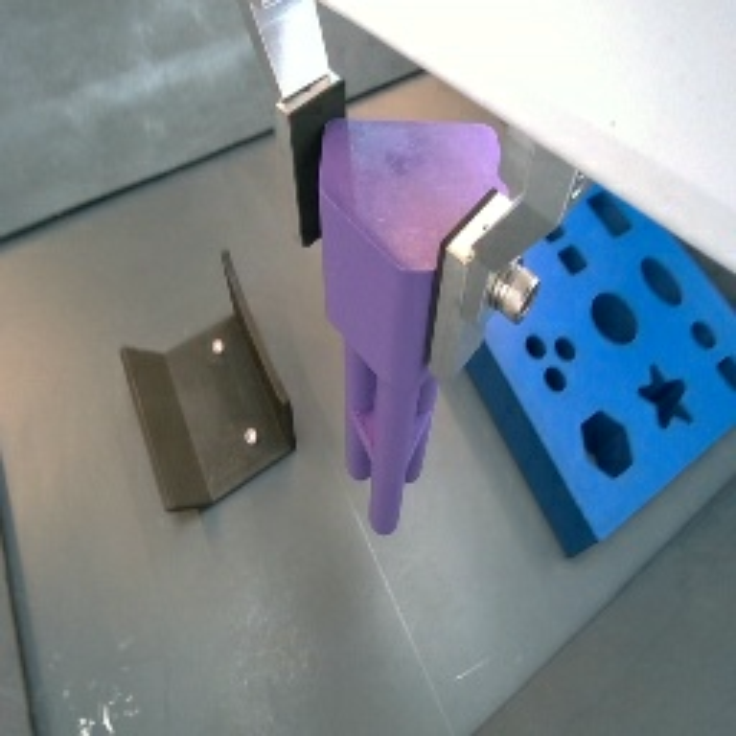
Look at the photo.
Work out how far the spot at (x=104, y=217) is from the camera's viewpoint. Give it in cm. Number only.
46.9
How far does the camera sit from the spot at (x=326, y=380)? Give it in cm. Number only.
41.5
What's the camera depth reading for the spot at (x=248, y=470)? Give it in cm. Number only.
37.4
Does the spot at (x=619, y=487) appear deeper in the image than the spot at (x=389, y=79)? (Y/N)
N
